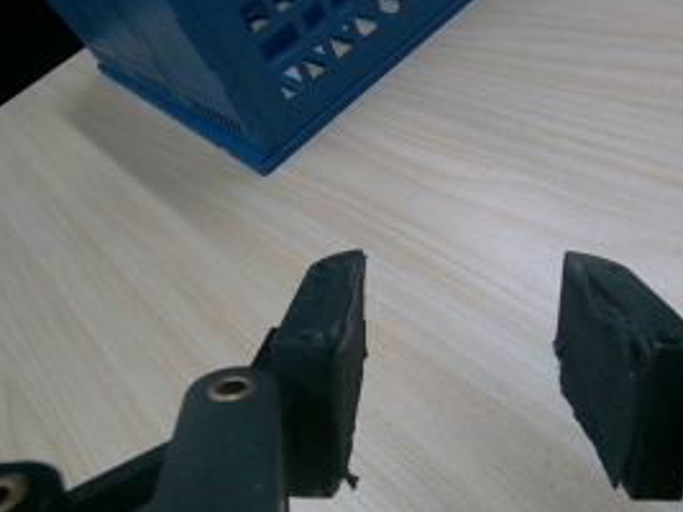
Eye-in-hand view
Input: Tell me how far into the scene the spot at (656, 170) sits, measured from the camera. Use cm. No need to be exact.
Output: The scene depth at the spot at (656, 170) is 19 centimetres.
Input: The spot at (410, 29) is how far from the camera in cm? No need to be exact.
Output: The distance from the camera to the spot at (410, 29) is 30 centimetres.
Input: How far back from the spot at (448, 234) is the spot at (292, 57) along the optical axis in cm? No need to be exact.
Output: The spot at (292, 57) is more remote from the camera than the spot at (448, 234) by 5 centimetres.
